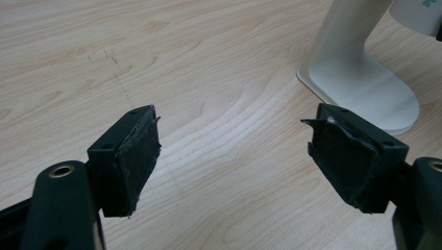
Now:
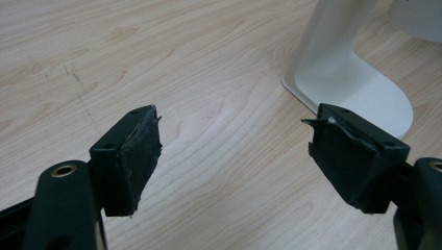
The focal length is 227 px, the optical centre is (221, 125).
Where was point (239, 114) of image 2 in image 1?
[256, 99]
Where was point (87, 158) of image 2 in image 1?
hidden
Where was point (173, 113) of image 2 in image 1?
[197, 94]
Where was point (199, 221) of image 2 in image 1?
[216, 185]
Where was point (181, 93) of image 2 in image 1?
[205, 78]
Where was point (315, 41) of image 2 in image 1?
[329, 36]
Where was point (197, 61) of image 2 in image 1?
[220, 53]
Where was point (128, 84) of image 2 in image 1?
[159, 69]
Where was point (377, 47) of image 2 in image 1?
[390, 49]
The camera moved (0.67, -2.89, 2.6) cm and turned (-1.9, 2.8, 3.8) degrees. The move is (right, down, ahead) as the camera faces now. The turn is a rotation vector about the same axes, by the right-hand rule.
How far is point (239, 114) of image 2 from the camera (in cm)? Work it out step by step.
Match in image 1: (256, 99)
Lens distortion: small
Without the rotation = (256, 99) rotated by (1.9, -2.8, -3.8) degrees = (243, 90)
Disparity in y = 90 − 114 = -24 px
Pixels from centre = 90 − 125 = -35 px
Depth = (focal length × move down − pixels from centre × move ahead) / disparity = (227 × (-2.89) − (-35) × 2.6) / (-24) = (-656.03 − (-91)) / (-24) = -565.03 / (-24) = 23.5 cm
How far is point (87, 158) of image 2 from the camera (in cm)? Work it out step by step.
Match in image 1: hidden, so can't triangulate
Depth ≈ 20.3 cm
